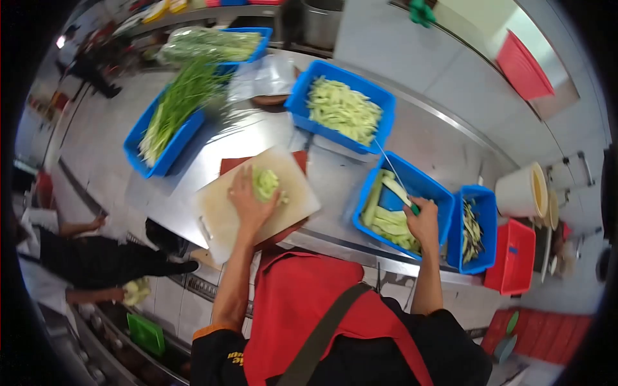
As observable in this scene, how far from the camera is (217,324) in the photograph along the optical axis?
0.289m

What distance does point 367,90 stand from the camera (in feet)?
1.876

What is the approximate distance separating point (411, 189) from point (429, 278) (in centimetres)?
32.7

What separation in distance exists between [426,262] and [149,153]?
891 mm

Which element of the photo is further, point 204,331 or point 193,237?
point 193,237

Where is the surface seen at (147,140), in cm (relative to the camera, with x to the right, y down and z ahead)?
(-60.1, -19.0, 49.7)

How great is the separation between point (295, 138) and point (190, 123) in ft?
1.105

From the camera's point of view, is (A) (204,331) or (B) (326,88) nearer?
(A) (204,331)

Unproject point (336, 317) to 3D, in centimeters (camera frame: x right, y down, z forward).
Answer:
(3.1, 18.0, 24.8)

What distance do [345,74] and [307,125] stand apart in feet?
0.708

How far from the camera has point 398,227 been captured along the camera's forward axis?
1.819 feet

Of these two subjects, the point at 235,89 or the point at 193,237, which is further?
the point at 235,89

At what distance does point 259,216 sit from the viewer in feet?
1.571

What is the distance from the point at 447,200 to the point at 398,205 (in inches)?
6.84

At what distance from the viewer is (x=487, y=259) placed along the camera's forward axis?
1.690 ft

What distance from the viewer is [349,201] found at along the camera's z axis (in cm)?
60.3

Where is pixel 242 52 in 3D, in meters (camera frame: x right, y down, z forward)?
(-0.256, -0.498, 0.533)

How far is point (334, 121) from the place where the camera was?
0.580m

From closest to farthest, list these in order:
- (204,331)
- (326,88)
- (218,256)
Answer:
(204,331)
(218,256)
(326,88)

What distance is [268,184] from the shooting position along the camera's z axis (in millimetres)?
535

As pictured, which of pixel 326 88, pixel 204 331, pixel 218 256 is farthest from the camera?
pixel 326 88

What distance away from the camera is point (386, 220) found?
1.833ft

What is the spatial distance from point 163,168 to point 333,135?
0.560 m
